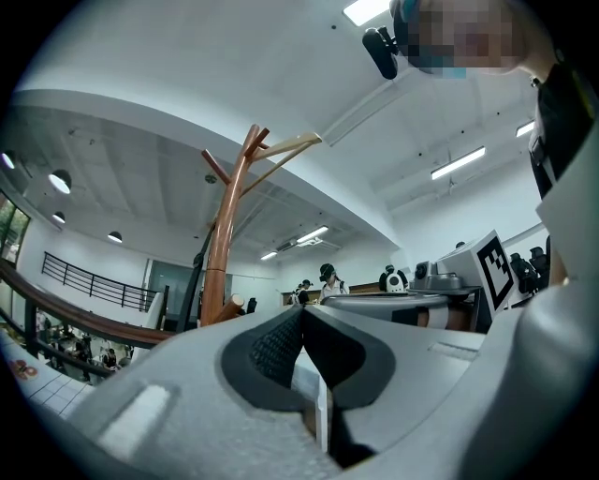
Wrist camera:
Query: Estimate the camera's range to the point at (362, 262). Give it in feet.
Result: 12.5
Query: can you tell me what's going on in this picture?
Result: it's a fisheye view from a gripper in a big white room with ceiling lights, showing a wooden stand with pegs, a person leaning in at the top right with their face blurred, and a few people in the background.
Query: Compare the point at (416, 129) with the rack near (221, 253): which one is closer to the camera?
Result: rack near (221, 253)
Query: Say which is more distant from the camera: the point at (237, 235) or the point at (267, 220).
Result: point at (237, 235)
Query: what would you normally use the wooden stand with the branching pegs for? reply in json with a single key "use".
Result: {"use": "hanging things up"}
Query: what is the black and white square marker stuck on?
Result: it's on the side of a white box-like object on the right.
